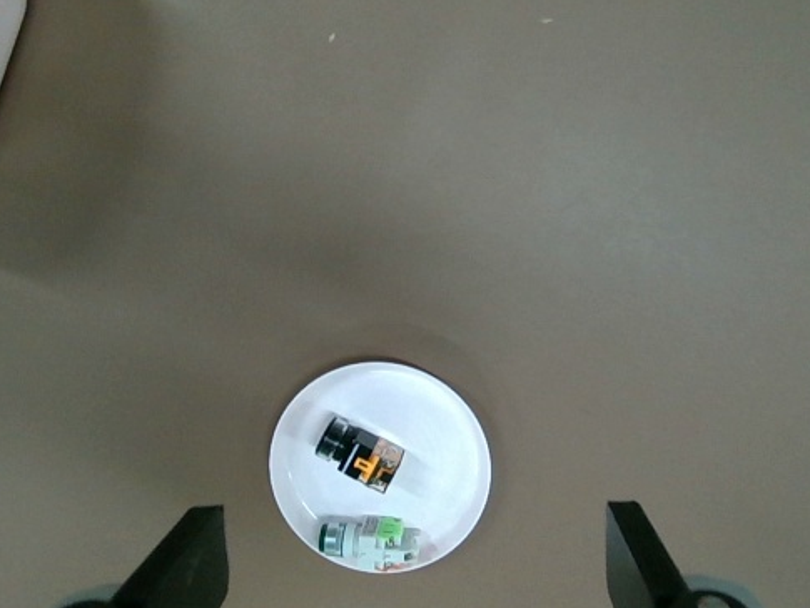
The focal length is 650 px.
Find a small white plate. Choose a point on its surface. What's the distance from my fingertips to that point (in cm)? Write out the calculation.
Where the fingertips would meet: pixel (416, 516), depth ≈ 16.4 cm
Small white plate: pixel (438, 493), depth ≈ 54.6 cm
Ahead = object depth − fingertip depth = 54.6 − 16.4 = 38.2 cm
Right of the fingertips ≈ -0.7 cm
Down from the fingertips ≈ 12.0 cm
Total distance = √(ahead² + right² + down²) = √(38.2² + (-0.7)² + 12.0²) = 40.0 cm
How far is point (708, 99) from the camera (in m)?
0.505
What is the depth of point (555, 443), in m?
0.545
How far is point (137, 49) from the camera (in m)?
0.510
